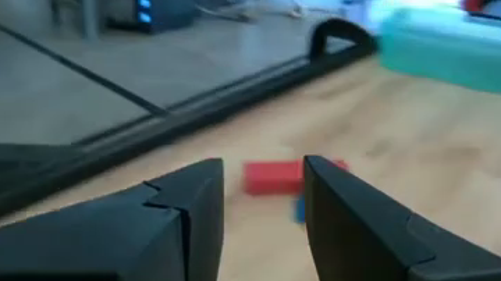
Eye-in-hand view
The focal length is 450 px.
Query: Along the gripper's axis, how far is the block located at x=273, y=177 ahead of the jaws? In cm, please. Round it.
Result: Around 24 centimeters
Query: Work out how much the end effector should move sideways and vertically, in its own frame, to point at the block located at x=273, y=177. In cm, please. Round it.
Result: Right 3 centimeters and down 14 centimeters
